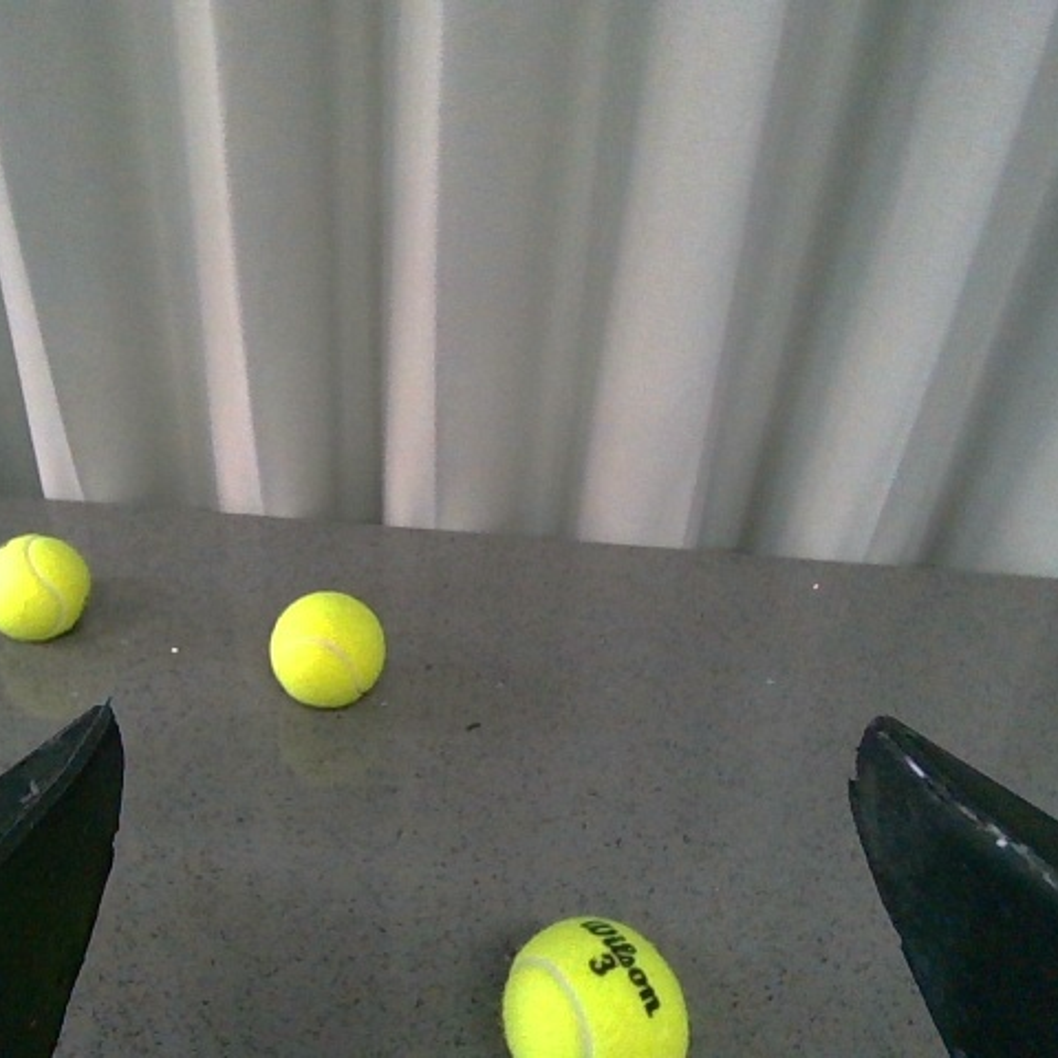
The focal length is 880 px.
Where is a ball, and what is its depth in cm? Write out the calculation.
Pixel: (589, 992)
Edge pixels: (505, 987), (679, 987)
Size in the image = 679 - 505 = 174 px
True size ~ 6.3 cm
Distance from the camera = focal length * true size / size in the image = 880 * 6.3 / 174 = 31.9 cm
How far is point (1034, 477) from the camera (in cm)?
65.8
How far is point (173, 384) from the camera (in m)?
0.716
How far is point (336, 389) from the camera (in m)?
0.689
